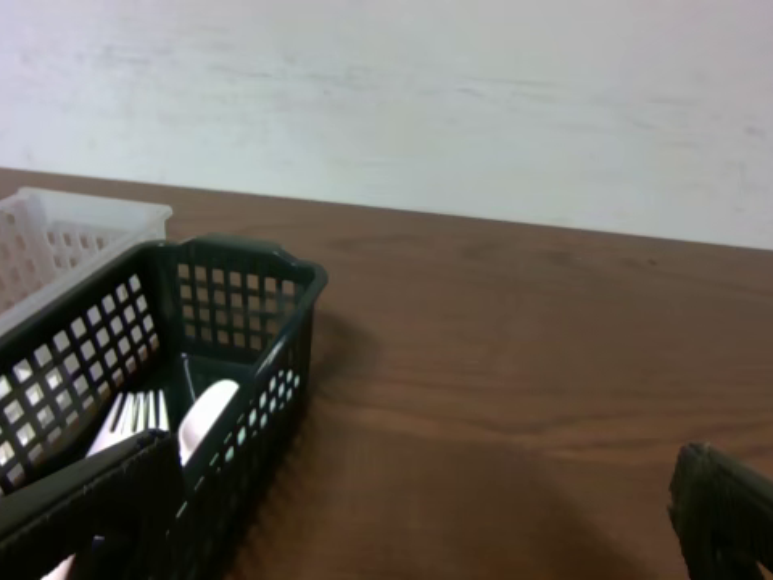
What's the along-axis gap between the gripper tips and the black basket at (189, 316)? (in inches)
About 9.4 inches
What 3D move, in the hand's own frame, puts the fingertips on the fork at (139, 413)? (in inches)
Left by 6.6 inches, then down by 4.8 inches, then forward by 6.8 inches
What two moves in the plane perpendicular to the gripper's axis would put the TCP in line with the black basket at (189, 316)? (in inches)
Left by 6.2 inches, then down by 3.6 inches
